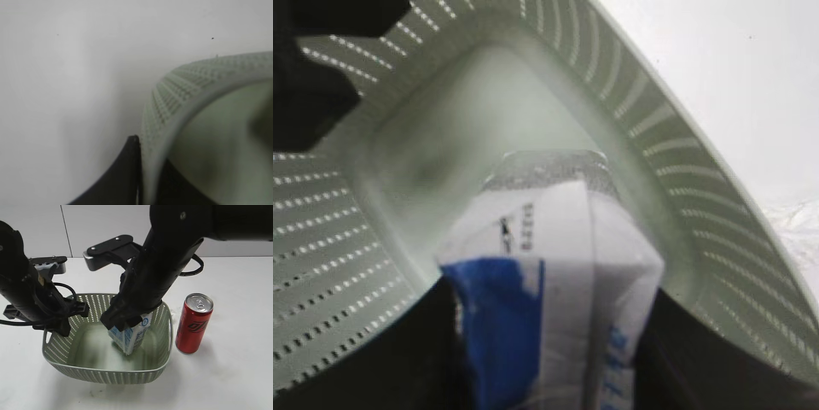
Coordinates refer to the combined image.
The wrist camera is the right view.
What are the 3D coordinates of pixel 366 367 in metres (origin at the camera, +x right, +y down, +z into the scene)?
(-0.028, 0.028, 0.065)

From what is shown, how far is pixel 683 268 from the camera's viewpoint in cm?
25.8

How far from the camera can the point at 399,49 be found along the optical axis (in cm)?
24.5

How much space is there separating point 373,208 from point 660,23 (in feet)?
0.702

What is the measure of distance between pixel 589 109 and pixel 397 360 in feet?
0.692

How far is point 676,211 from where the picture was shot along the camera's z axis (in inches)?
10.09

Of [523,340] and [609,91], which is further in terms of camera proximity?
[609,91]

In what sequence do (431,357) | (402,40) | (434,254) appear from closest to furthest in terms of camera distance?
(431,357) < (402,40) < (434,254)

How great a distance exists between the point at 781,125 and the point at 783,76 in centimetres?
2.9

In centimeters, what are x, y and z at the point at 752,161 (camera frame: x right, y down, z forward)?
(12.2, -1.7, 25.2)

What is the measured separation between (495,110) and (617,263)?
19.7cm

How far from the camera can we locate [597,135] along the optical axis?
0.847 ft

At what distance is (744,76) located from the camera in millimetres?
252

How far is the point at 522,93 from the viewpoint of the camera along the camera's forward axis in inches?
10.22

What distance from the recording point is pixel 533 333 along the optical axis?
0.078m

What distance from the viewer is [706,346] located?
7.1 centimetres

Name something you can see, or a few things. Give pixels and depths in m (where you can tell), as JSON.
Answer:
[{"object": "milk", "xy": [554, 281], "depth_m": 0.077}, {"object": "basket", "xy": [350, 256]}]

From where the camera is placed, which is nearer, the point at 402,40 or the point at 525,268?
the point at 525,268
